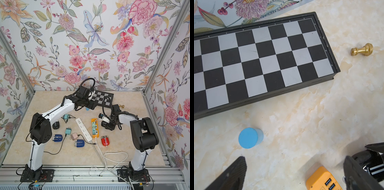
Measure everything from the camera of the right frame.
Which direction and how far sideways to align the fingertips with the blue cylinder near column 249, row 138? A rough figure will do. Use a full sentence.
The left-right offset of the blue cylinder near column 249, row 138 with respect to the end effector is 7cm to the left.
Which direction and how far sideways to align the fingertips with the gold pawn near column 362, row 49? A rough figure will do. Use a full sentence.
The left-right offset of the gold pawn near column 362, row 49 with respect to the end effector is 17cm to the right.
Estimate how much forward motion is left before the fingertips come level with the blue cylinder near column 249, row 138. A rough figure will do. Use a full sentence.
For the fingertips to be even with the blue cylinder near column 249, row 138, the arm must advance 7cm.
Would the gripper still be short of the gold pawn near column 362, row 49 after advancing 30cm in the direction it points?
no
